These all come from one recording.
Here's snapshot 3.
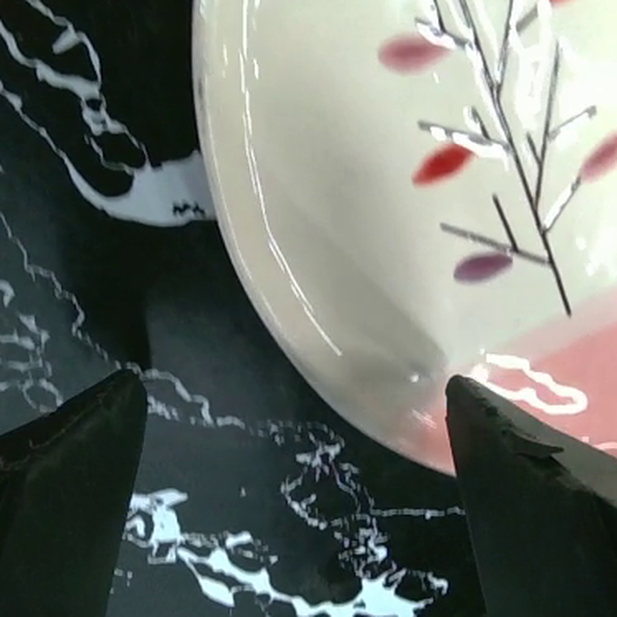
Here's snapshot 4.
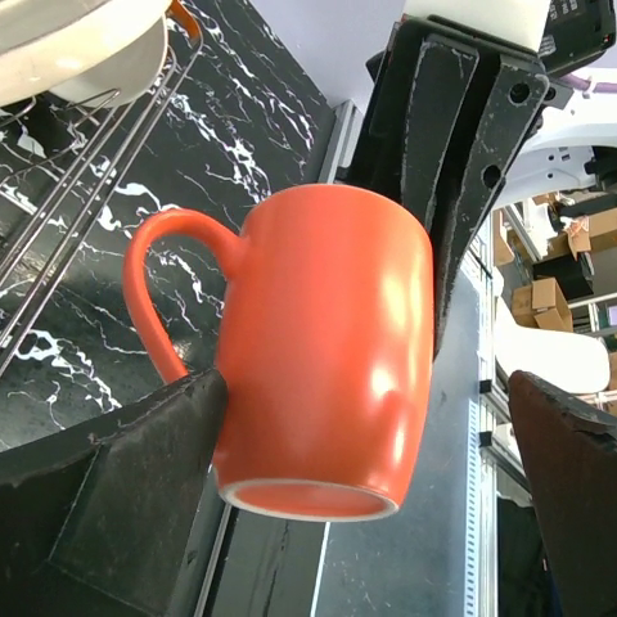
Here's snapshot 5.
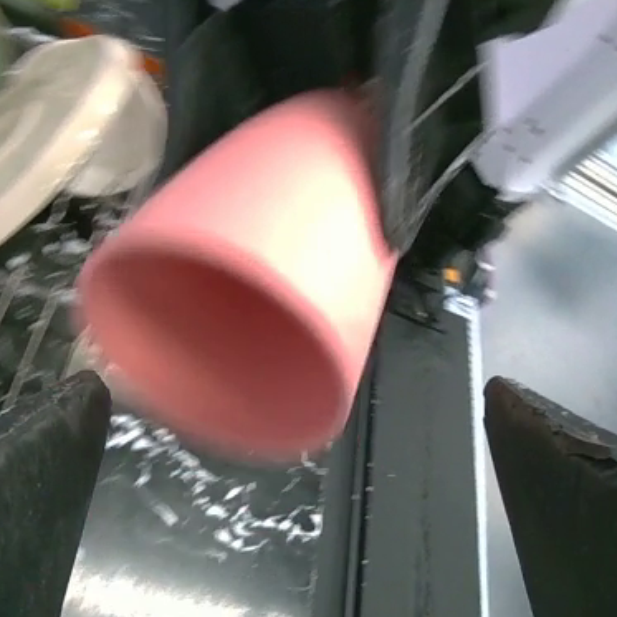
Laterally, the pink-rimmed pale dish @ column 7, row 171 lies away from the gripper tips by 0.16 m left.
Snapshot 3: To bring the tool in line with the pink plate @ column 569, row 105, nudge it right.
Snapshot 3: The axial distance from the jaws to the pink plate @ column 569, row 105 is 0.03 m.
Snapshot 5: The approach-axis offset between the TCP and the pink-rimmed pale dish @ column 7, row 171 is 0.20 m.
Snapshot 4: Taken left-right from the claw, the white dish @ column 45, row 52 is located 0.14 m left.
